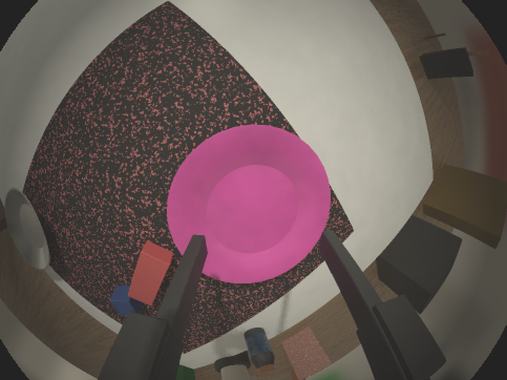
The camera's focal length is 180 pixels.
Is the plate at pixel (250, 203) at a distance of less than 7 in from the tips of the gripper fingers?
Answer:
yes
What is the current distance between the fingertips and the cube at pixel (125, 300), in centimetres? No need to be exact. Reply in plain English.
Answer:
Straight-line range from the fingertips to the cube at pixel (125, 300): 20 cm.
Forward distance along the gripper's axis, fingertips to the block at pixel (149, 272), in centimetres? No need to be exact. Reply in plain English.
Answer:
Counting only the direction the gripper points, the block at pixel (149, 272) is ahead of the jaw tips by 2 cm.
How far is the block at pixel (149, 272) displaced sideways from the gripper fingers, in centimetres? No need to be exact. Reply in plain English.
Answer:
Relative to the jaws, the side-to-side position of the block at pixel (149, 272) is 13 cm to the left.
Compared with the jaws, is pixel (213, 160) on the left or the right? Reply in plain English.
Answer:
With respect to the fingers, pixel (213, 160) is located on the left.
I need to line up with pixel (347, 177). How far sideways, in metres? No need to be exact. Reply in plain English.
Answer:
In the left-right direction, pixel (347, 177) is displaced from the claw by 0.13 m to the right.
